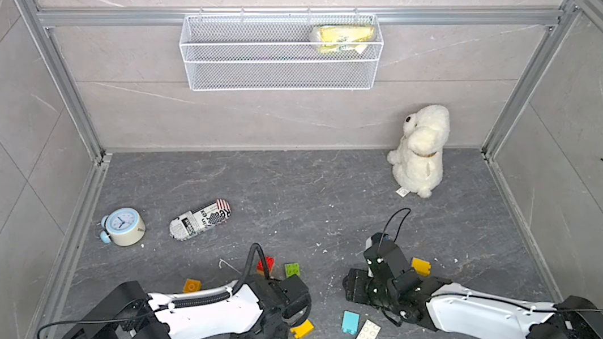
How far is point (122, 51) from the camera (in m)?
1.021
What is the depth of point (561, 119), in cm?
97.8
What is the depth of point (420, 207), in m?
1.103
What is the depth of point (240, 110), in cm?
116.8
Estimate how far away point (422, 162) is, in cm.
106.6
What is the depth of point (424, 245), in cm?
102.6
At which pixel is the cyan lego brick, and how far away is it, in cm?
(351, 320), 89.2 cm
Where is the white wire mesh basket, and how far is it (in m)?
(309, 51), 0.918 m
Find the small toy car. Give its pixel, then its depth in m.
(190, 224), 1.026 m
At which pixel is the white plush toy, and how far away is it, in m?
(418, 162), 1.066 m
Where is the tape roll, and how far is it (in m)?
(124, 227), 1.010 m
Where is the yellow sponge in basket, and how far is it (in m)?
(336, 38), 0.864 m
